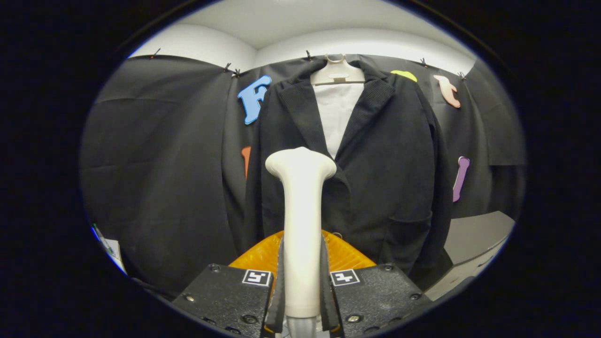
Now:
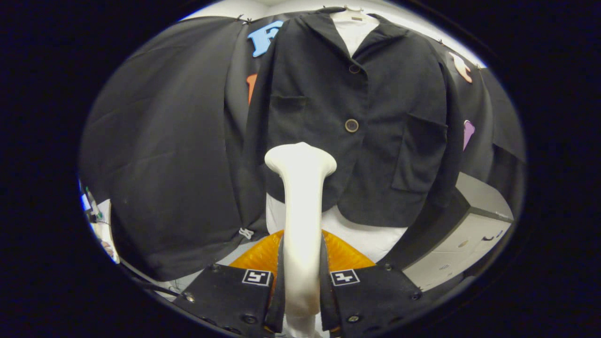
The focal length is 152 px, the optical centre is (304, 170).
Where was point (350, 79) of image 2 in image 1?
[336, 189]
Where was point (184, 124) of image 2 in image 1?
[185, 196]
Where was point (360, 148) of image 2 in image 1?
hidden
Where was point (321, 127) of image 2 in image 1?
hidden
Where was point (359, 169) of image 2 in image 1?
hidden
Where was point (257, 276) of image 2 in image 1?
on the gripper
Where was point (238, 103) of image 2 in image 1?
[236, 178]
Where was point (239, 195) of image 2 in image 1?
hidden
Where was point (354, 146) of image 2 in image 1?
hidden
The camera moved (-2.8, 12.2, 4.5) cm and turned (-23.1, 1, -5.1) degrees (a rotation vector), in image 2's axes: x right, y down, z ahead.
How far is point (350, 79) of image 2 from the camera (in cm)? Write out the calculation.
Match in image 1: (336, 189)
Lens distortion: too large to triangulate
Depth by eye ≈ 20.9 cm
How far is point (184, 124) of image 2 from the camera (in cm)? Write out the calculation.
Match in image 1: (185, 196)
Lens distortion: too large to triangulate
Depth by eye ≈ 51.9 cm
